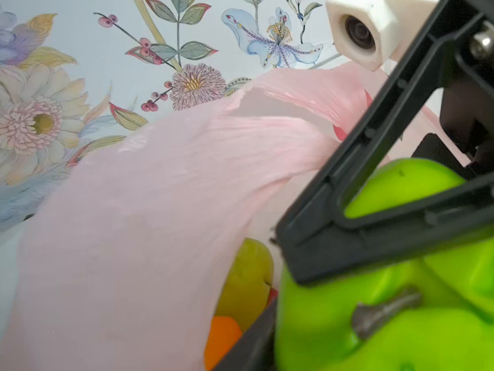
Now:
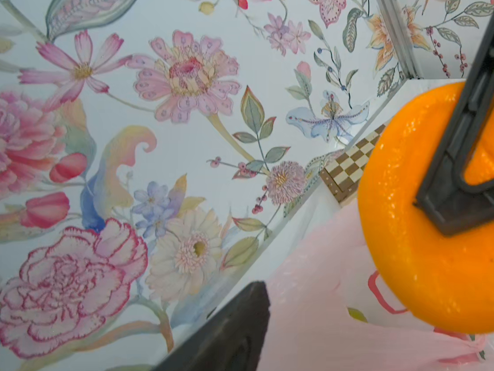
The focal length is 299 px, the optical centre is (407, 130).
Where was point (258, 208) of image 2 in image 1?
[151, 106]
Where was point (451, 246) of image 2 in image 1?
moved
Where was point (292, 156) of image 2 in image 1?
[216, 62]
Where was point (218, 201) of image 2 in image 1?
[95, 73]
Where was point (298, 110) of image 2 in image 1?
[240, 13]
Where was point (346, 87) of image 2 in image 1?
[303, 17]
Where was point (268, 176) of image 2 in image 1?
[178, 72]
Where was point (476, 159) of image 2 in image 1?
moved
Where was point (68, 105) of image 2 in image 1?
out of view
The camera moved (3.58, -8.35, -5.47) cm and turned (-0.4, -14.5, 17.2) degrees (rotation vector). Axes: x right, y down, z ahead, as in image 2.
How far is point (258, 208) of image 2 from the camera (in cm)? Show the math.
Match in image 1: (151, 106)
Lens distortion: small, but non-square pixels can throw off triangulation
Estimated depth ≈ 59.1 cm
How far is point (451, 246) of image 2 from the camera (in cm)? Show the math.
Match in image 1: it moved, so can't triangulate
Estimated depth ≈ 8.2 cm
